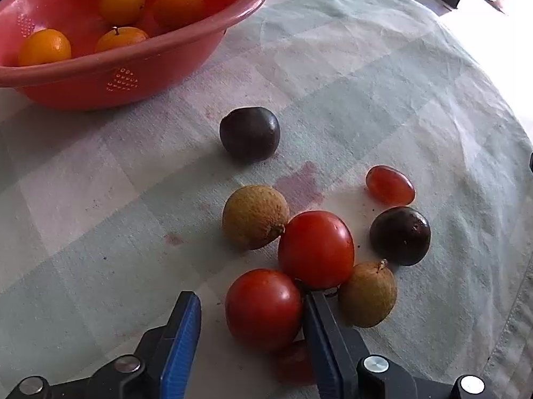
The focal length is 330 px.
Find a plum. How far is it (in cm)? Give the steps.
Pixel: (250, 133)
Opposite edges: (221, 143), (279, 125)
Span in pixels = sqrt((279 - 221)^2 + (143 - 125)^2) = 61 px
Real span ≈ 3.0 cm
Distance from the camera = focal length * real span / span in pixels = 330 * 3.0 / 61 = 16.2 cm
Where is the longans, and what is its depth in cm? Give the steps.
Pixel: (253, 218)
Opposite edges: (224, 233), (284, 198)
Span in pixels = sqrt((284 - 224)^2 + (233 - 198)^2) = 69 px
Real span ≈ 2.9 cm
Distance from the camera = focal length * real span / span in pixels = 330 * 2.9 / 69 = 13.9 cm
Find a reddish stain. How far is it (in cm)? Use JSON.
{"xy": [304, 188], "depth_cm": 16.6}
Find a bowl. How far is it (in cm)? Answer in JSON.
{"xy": [58, 79], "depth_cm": 11.0}
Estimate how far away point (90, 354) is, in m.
0.118
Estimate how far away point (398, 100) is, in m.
0.209
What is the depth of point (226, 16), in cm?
13.2
